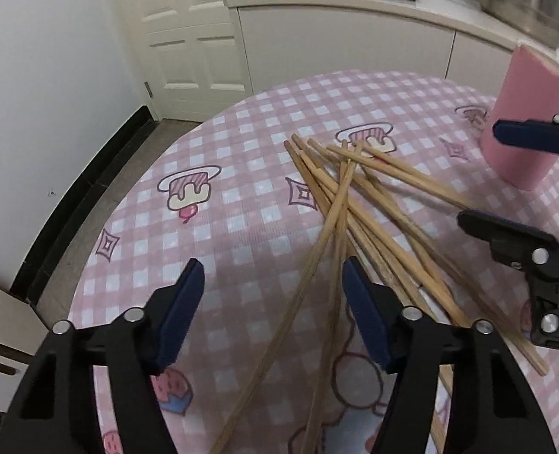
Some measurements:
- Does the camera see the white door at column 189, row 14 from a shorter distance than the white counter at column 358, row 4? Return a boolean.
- False
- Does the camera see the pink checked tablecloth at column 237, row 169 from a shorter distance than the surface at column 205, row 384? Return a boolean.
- False
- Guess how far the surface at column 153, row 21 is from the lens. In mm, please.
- 864 mm.
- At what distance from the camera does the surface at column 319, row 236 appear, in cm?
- 16.4 cm.
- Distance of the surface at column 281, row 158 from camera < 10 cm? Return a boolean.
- False
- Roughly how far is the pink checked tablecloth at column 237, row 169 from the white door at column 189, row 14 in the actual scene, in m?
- 1.084 m.
